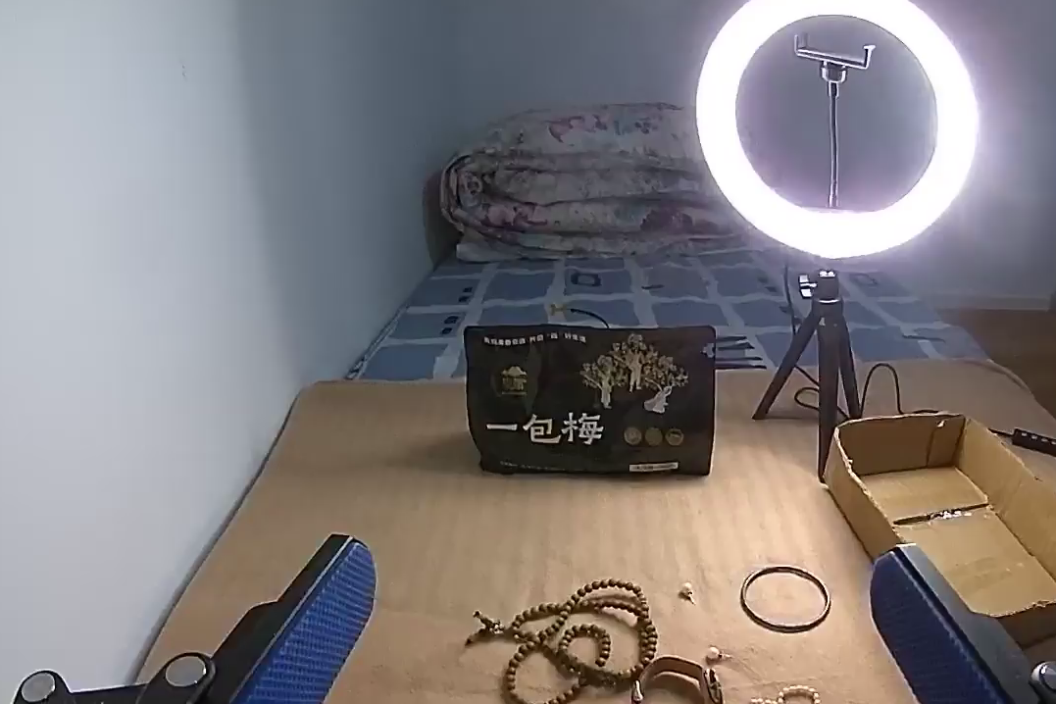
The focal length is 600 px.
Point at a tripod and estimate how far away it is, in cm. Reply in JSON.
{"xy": [823, 324], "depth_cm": 56.8}
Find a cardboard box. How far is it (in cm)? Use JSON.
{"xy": [937, 482], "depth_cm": 53.9}
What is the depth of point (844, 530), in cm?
49.8
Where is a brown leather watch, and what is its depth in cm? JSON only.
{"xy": [676, 669], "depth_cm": 37.0}
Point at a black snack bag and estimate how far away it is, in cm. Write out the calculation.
Location: (556, 398)
Opposite edges: (467, 398), (714, 400)
Span in the image = sqrt((714 - 467)**2 + (400 - 398)**2) = 247 px
Actual span ~ 23.4 cm
Distance from the camera = focal length * actual span / span in the image = 600 * 23.4 / 247 = 56.8 cm
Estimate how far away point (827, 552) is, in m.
0.475
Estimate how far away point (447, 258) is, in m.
1.360
